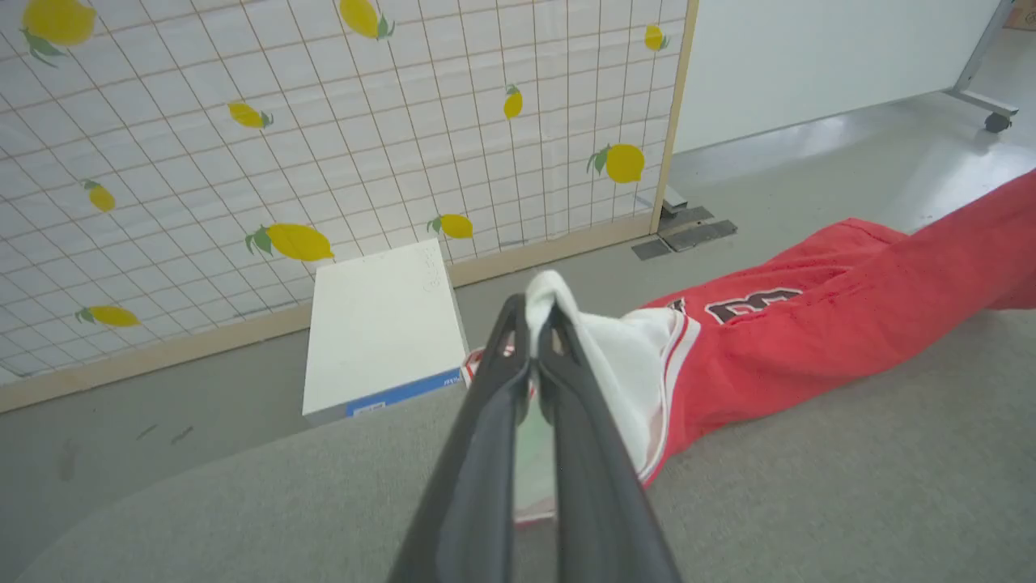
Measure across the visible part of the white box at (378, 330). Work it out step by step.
True size ≈ 23.1 cm
Endpoints: (308, 348), (457, 310)
Size in pixels = √((457 - 308)² + (348 - 310)²) = 154 px
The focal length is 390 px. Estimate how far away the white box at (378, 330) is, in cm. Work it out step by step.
Depth = focal length · true size / size in pixels = 390 · 23.1 / 154 = 58.5 cm
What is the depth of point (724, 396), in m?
0.200
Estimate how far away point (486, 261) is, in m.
0.818
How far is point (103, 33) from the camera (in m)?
0.408
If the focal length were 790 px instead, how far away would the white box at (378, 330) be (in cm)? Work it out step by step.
Depth = focal length · true size / size in pixels = 790 · 23.1 / 154 = 118.5 cm
